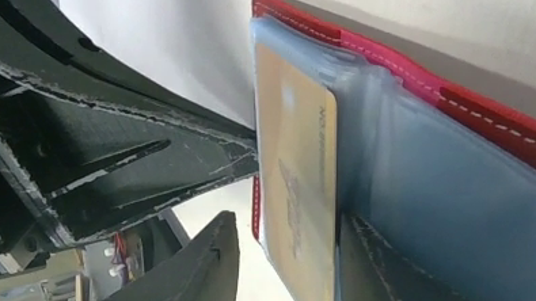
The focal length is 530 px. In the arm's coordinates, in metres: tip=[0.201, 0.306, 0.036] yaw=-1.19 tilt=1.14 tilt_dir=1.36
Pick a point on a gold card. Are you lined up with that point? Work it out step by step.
Gold card: at (296, 107)
Going straight down, the gripper lands at: (315, 214)
Error right in the picture ≈ -0.010 m
Error up in the picture ≈ 0.030 m
Picture right, in the arm's axes = (cos(yaw), sin(yaw)) = (cos(-1.19), sin(-1.19)) = (0.372, -0.928)
Picture up, in the arm's axes = (-sin(yaw), cos(yaw)) = (0.928, 0.372)
Move = error right × picture right + error up × picture up = -0.010 × (0.372, -0.928) + 0.030 × (0.928, 0.372) = (0.024, 0.020) m
Goal = tip + move = (0.201, 0.306) + (0.024, 0.020) = (0.225, 0.326) m
Length of the move = √(0.024² + 0.020²) = 0.031 m
Lined up (within 0.02 m)? 0.031 ≥ 0.02, so no
